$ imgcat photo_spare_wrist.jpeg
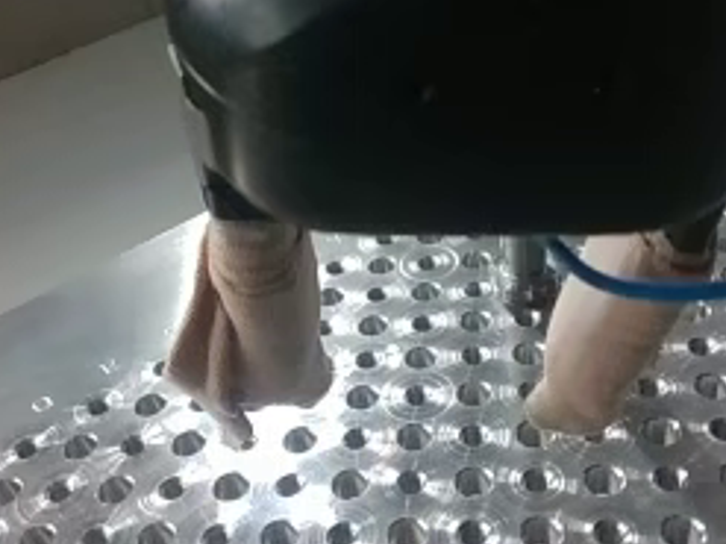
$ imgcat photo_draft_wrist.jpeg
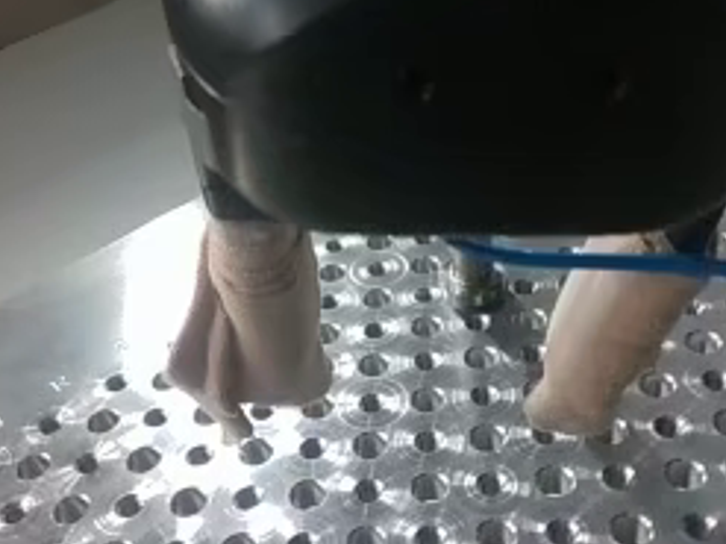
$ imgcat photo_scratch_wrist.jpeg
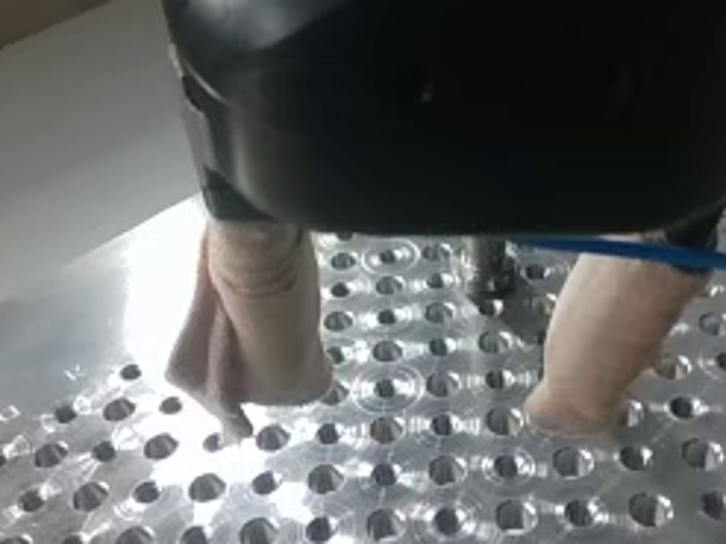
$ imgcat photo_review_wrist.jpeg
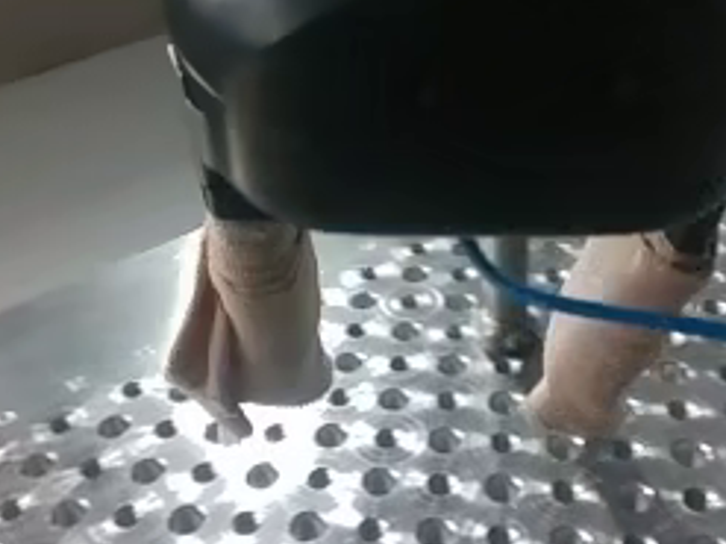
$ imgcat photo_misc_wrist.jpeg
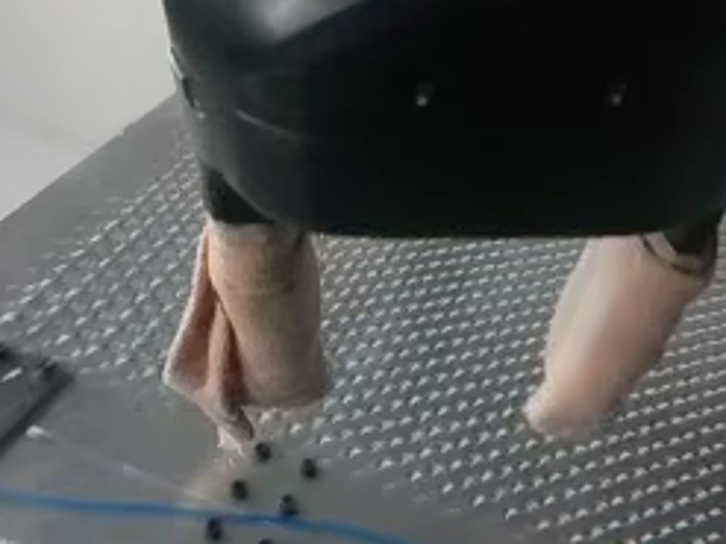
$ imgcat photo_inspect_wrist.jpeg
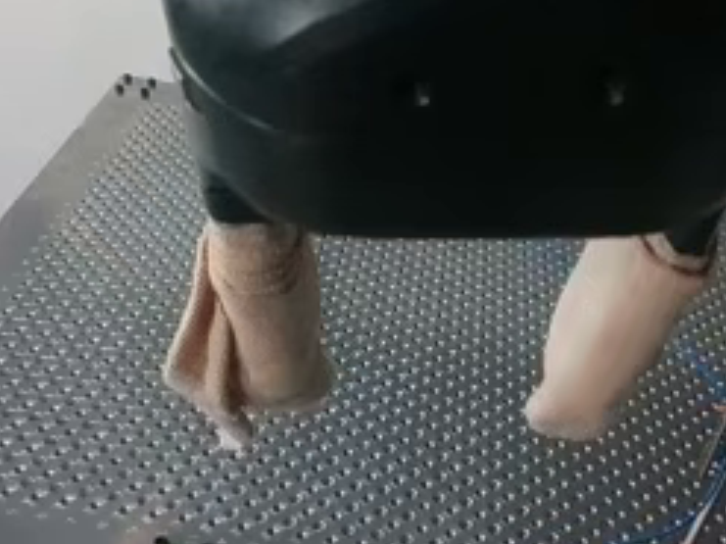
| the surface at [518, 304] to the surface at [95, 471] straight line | 0.401 metres |
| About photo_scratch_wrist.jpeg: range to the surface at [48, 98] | 2.140 metres |
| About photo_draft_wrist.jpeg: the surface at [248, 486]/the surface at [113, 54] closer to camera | the surface at [248, 486] |
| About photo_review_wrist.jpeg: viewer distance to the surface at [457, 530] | 0.191 metres |
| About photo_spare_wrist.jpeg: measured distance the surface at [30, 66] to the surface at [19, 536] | 2.491 metres |
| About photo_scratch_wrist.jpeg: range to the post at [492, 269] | 0.248 metres |
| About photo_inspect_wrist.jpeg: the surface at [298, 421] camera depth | 0.676 metres |
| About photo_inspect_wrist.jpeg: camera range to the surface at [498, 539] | 0.601 metres |
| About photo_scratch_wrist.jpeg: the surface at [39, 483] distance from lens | 0.218 metres |
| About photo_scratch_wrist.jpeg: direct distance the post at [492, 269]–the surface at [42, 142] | 1.888 metres |
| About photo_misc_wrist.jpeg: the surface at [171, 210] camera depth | 0.698 metres |
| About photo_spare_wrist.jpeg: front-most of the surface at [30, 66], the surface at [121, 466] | the surface at [121, 466] |
